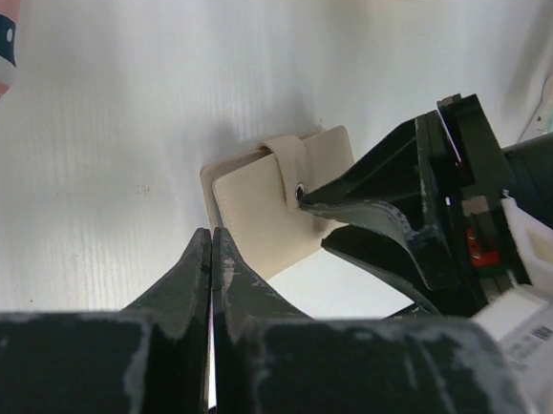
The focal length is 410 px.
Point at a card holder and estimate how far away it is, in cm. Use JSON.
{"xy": [257, 182], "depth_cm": 22.8}
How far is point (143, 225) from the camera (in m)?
0.217
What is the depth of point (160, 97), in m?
0.214
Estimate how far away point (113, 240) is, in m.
0.208
